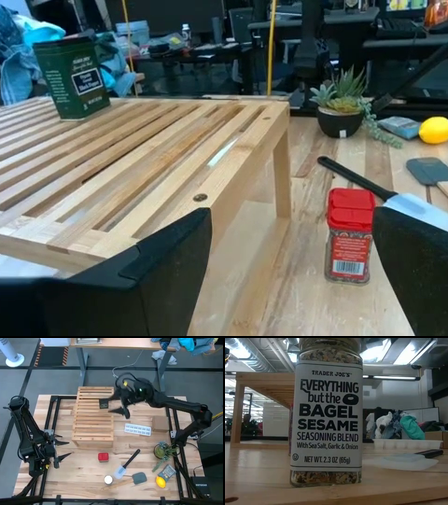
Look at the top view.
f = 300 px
The dark tin at pixel (71, 65), length end to end?
About 81 millimeters.
Hey, how wide's the dark tin at pixel (71, 65)?
About 57 millimeters.
Report the depth value at the red boxy container at pixel (348, 234).
About 290 millimeters.
What's the distance from my viewpoint to the dark tin at pixel (71, 65)?
About 316 millimeters.
